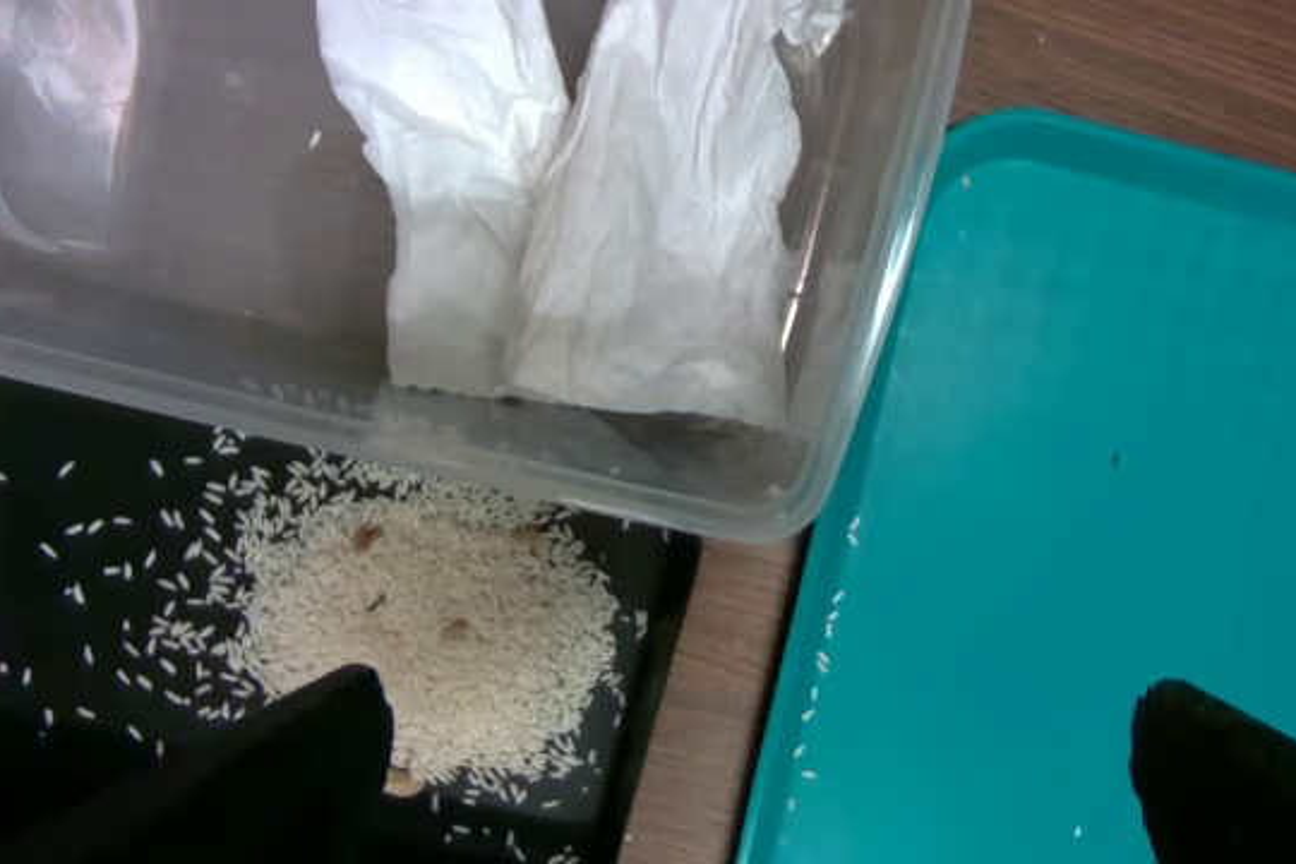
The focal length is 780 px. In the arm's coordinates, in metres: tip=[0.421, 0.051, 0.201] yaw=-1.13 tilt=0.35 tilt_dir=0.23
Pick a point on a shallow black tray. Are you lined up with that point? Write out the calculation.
Shallow black tray: pixel (56, 428)
Going straight down, the gripper lands at: (729, 522)
Error right in the picture ~ -0.239 m
Error up in the picture ~ 0.013 m
Picture right, in the arm's axes = (cos(yaw), sin(yaw)) = (cos(-1.13), sin(-1.13)) = (0.427, -0.904)
Picture up, in the arm's axes = (-sin(yaw), cos(yaw)) = (0.904, 0.427)
Move = error right * picture right + error up * picture up = -0.239 * (0.427, -0.904) + 0.013 * (0.904, 0.427) = (-0.090, 0.222) m
Goal = tip + move = (0.421, 0.051) + (-0.090, 0.222) = (0.331, 0.273) m
Distance to move = sqrt((-0.090)**2 + 0.222**2) = 0.240 m
Lined up (within 0.02 m)? 0.240 >= 0.02, so no
